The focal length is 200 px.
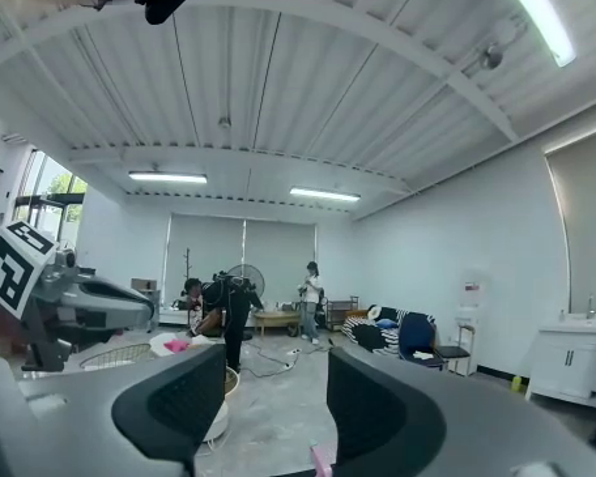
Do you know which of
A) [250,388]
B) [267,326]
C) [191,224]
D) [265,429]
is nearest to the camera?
[265,429]

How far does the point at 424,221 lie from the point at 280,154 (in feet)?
8.097

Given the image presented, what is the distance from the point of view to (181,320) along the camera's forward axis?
11.145 ft

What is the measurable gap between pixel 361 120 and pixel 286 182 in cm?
173.1

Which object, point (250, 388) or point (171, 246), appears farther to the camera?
point (171, 246)

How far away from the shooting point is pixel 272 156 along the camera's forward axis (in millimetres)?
2524

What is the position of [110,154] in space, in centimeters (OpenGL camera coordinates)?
(-246.9, 118.1, -189.9)

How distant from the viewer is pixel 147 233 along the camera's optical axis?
359.0cm

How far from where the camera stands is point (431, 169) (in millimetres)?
2678

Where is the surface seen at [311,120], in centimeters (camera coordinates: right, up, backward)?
(16.1, 125.8, -197.2)

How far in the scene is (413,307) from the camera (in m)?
2.962

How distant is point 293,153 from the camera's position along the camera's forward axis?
8.438 feet

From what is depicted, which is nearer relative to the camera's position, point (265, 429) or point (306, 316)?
point (265, 429)

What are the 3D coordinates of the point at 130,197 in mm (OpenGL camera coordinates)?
(-3766, 987, -3570)

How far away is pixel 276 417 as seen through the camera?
4.176ft

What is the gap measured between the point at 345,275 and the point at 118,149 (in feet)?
15.901

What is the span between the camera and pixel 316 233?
4.619 metres

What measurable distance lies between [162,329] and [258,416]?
3.040 meters

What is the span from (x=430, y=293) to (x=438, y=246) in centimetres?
72.3

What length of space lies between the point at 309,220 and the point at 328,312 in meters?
2.137

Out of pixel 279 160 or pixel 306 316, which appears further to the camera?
pixel 306 316

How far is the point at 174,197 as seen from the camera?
12.735 feet

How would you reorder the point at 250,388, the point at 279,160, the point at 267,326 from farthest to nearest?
the point at 267,326 > the point at 279,160 > the point at 250,388
